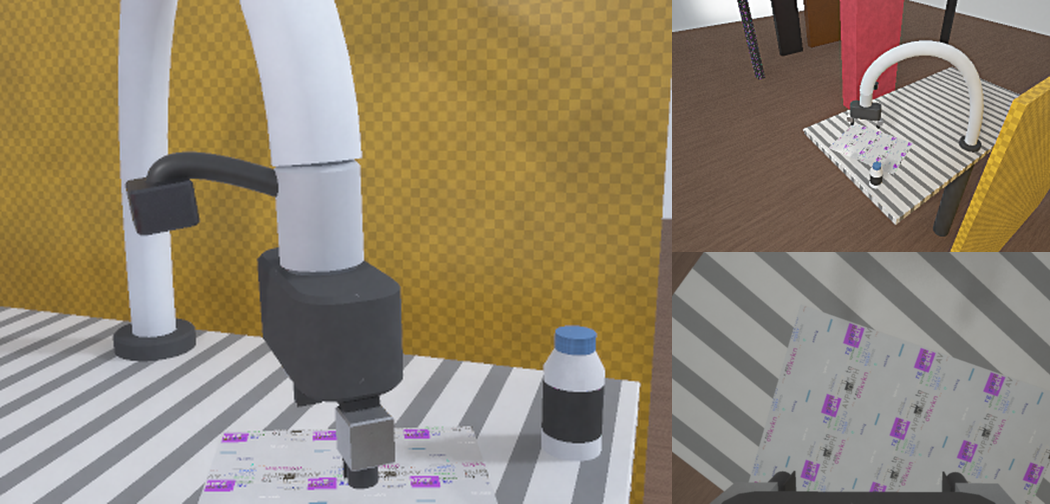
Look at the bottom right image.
The end effector points straight at the sheet of paper near (901, 417) after shifting 1.1 inches to the right and 0.7 inches up.
In the gripper's forward direction, the gap from the tips to the sheet of paper near (901, 417) measures 3.4 inches.
